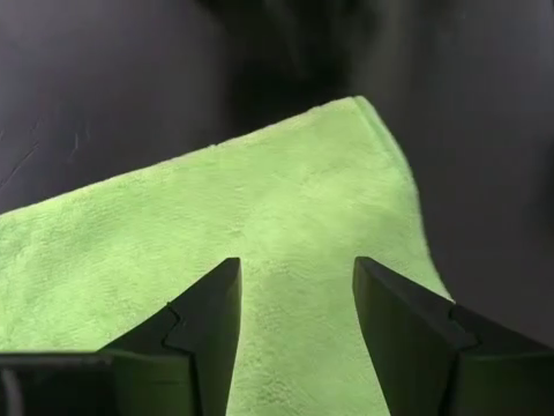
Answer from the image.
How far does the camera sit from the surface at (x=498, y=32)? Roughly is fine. 23 cm
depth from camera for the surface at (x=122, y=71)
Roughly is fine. 25 cm
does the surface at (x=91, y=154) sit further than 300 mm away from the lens no
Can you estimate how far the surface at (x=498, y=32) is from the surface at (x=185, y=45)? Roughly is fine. 20 cm
